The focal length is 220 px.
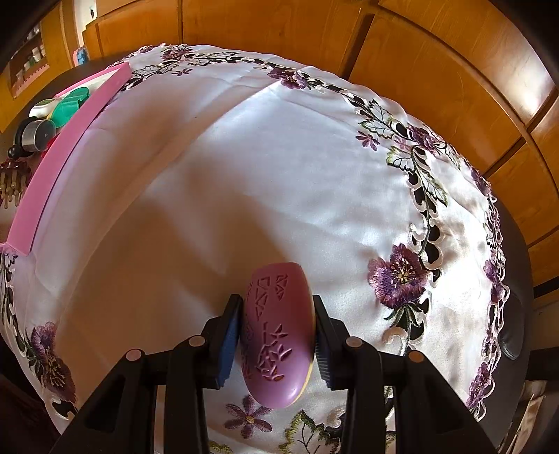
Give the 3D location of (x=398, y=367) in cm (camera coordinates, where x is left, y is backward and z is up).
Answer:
(-4.8, -6.4, -4.8)

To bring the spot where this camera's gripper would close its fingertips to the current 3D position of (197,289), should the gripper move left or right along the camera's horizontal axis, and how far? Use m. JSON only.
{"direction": "left", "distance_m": 0.047}

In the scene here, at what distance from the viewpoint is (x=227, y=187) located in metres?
0.148

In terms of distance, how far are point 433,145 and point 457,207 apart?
113 millimetres

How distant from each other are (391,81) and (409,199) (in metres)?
0.276

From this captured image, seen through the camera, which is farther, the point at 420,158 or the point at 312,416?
the point at 420,158

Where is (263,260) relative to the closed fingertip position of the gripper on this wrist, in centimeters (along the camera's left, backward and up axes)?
(0.8, -0.3, 2.6)

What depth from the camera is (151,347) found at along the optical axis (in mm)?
100

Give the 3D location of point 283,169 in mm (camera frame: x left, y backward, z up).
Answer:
(-7, -163, 59)

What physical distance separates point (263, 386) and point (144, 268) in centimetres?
9.8

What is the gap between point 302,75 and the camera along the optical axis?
0.236m

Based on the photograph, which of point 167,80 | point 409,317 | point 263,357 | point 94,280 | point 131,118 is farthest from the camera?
point 167,80

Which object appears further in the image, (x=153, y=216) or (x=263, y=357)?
(x=153, y=216)

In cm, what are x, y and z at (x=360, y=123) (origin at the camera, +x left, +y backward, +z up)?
(-10.0, -21.0, 14.3)

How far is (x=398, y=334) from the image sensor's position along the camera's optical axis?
0.126 meters

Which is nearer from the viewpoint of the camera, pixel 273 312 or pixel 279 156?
pixel 273 312

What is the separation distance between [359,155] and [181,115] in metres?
0.181

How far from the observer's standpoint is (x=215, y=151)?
15.8cm

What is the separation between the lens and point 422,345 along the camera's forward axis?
0.125 metres

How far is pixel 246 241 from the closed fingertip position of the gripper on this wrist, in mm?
43

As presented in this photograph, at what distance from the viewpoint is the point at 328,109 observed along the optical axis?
8.25 inches

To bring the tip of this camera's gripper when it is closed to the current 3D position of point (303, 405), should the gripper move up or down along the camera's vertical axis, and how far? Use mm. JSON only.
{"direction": "down", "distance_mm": 59}

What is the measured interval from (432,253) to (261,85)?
0.859 ft

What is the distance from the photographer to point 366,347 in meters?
0.072

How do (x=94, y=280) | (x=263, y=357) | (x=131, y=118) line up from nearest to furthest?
(x=263, y=357)
(x=94, y=280)
(x=131, y=118)

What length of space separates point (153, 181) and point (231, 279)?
9.6 centimetres

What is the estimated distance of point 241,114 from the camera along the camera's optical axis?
0.180 m
